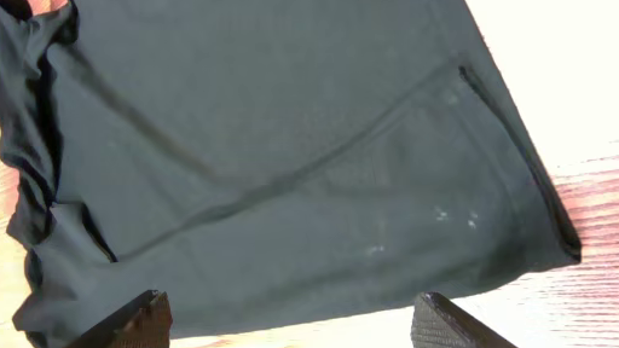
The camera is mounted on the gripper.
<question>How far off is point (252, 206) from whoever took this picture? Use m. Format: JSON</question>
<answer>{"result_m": 0.301}</answer>
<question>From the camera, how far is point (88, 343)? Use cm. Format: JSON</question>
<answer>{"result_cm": 6.4}</answer>
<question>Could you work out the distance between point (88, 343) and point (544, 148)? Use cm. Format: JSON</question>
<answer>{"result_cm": 20.5}</answer>
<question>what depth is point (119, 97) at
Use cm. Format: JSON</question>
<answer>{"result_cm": 37.4}</answer>
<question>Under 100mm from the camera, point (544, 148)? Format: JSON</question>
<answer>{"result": false}</answer>
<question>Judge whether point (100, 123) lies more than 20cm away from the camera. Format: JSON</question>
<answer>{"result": true}</answer>
